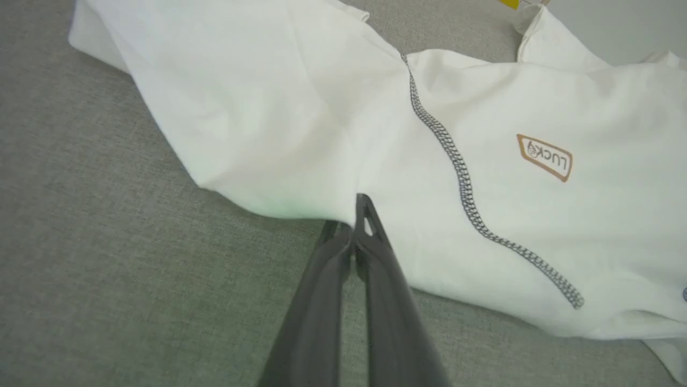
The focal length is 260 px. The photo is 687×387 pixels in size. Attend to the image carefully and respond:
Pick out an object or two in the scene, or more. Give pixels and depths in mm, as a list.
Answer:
- garment (482,97): 181 mm

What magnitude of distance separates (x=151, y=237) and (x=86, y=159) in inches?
1.92

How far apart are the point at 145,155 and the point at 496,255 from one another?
7.20 inches

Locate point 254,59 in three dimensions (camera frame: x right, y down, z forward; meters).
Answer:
(-0.049, -0.070, 0.145)

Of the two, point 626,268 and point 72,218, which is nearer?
point 72,218

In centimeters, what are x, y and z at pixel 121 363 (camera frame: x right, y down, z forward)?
(-8.6, 7.0, 9.6)

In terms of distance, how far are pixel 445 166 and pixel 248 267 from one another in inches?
4.65

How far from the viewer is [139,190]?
0.116 m

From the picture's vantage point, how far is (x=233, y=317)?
10.9 cm

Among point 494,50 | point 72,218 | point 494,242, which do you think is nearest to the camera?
point 72,218

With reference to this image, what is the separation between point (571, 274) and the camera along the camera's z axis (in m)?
0.142

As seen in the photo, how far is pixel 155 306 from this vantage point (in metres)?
0.104

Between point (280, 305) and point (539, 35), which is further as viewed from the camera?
point (539, 35)

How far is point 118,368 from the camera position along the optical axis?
9.5 cm

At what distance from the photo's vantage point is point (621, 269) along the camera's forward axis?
0.153 meters

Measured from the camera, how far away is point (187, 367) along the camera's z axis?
101 mm

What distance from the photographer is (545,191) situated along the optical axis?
16.7 centimetres

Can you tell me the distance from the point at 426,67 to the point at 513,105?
0.222 feet
